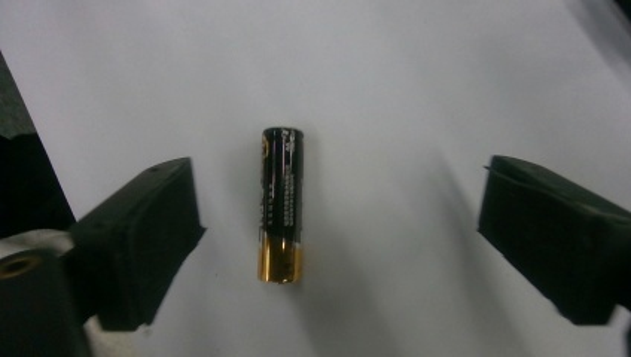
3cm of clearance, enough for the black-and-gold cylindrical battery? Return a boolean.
true
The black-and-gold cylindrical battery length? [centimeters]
5.0cm
